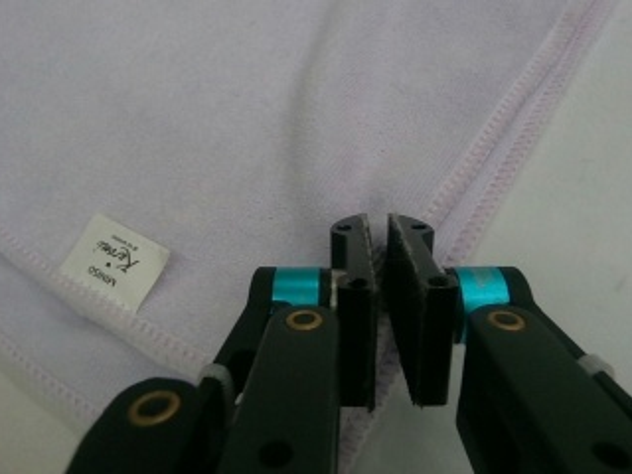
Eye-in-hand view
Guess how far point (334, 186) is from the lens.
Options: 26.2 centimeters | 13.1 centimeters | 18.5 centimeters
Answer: 13.1 centimeters
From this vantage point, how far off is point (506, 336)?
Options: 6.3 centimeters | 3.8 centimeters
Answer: 6.3 centimeters
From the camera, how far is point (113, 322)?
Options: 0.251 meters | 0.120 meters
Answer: 0.120 meters
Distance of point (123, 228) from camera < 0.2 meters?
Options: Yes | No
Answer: Yes
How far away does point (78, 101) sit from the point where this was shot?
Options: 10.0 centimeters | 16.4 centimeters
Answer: 16.4 centimeters
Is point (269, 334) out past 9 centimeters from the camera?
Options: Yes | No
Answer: No
